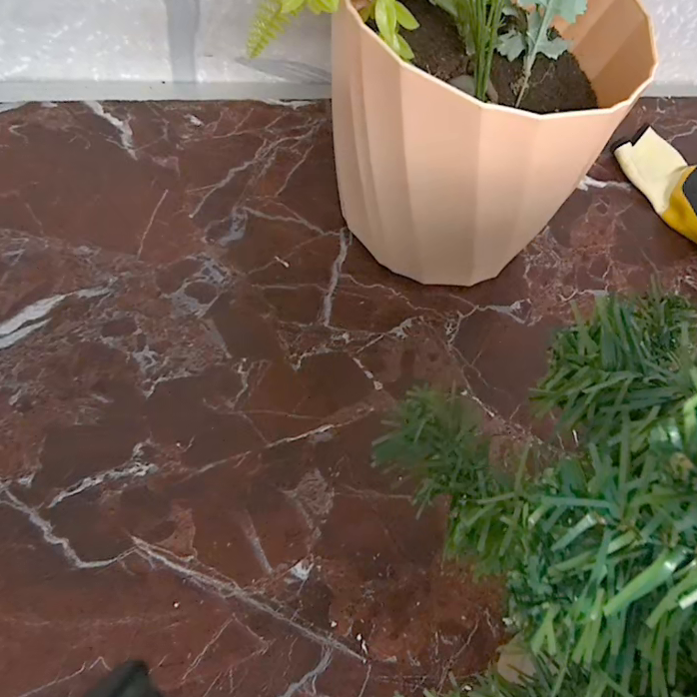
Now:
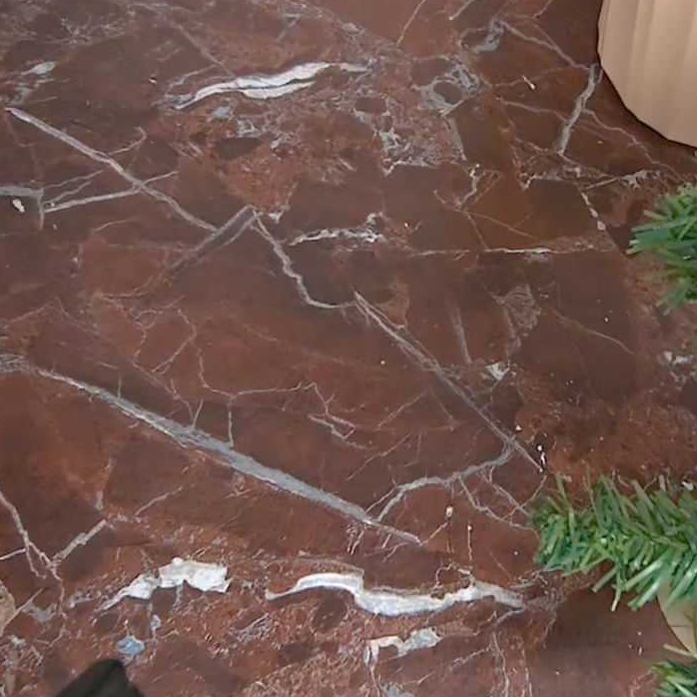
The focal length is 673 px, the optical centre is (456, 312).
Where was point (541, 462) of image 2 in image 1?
[364, 652]
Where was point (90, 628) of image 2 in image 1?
out of view
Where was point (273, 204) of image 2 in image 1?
[21, 467]
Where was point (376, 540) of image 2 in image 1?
out of view
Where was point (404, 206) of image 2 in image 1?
[173, 425]
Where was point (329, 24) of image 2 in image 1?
[58, 252]
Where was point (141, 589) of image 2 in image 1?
out of view
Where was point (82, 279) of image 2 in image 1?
out of view
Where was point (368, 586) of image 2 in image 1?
out of view
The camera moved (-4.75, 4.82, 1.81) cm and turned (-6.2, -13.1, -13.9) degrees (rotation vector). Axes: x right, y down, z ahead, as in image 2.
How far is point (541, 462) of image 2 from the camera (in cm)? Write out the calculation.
Match in image 1: (364, 652)
Lens distortion: small, but non-square pixels can throw off triangulation
Estimated depth ≈ 37.0 cm
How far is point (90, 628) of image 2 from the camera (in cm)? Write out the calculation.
Match in image 1: out of view, so can't triangulate
Estimated depth ≈ 30.4 cm
